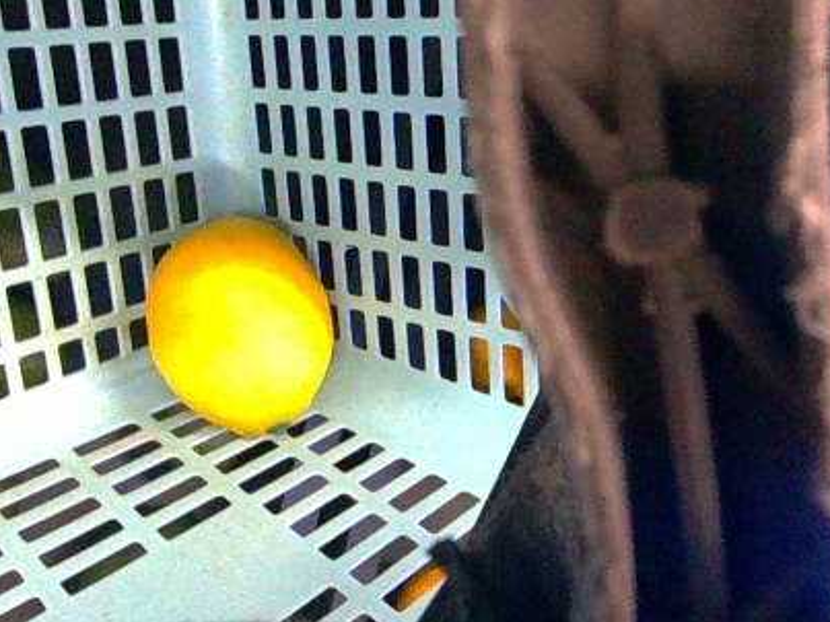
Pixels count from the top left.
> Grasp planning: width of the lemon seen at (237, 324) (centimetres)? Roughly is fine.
I'd say 6 centimetres.
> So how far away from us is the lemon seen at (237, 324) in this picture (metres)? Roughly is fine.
About 0.29 metres from the camera.
